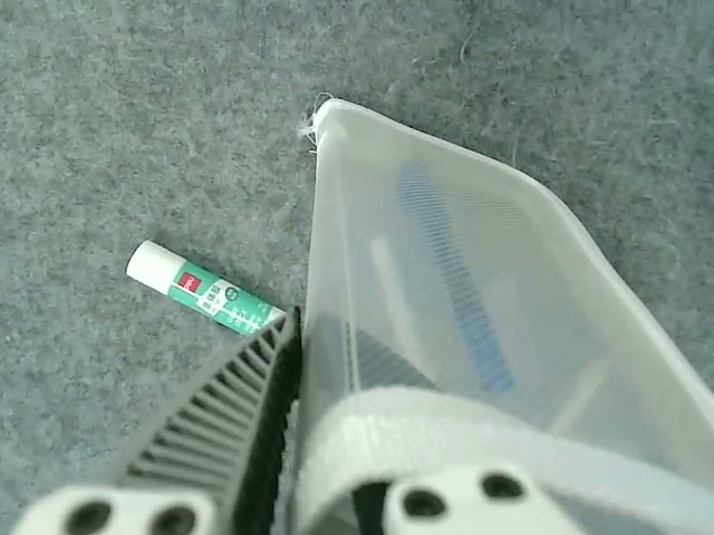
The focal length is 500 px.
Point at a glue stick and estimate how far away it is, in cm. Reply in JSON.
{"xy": [202, 294], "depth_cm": 23.7}
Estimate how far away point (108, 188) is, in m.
0.247
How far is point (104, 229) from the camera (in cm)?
24.8
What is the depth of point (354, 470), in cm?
8.5
